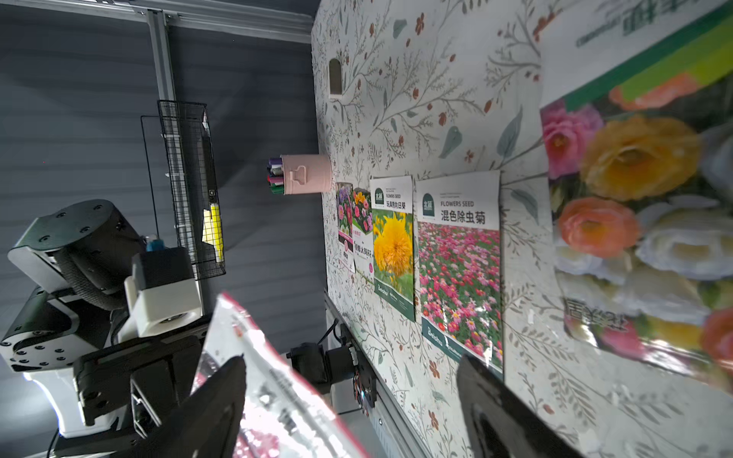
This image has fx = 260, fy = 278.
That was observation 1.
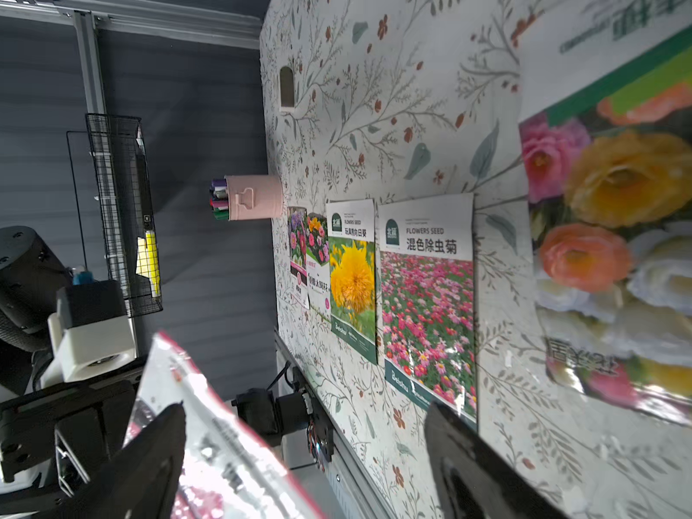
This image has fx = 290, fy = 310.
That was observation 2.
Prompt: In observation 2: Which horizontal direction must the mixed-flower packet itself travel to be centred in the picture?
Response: left

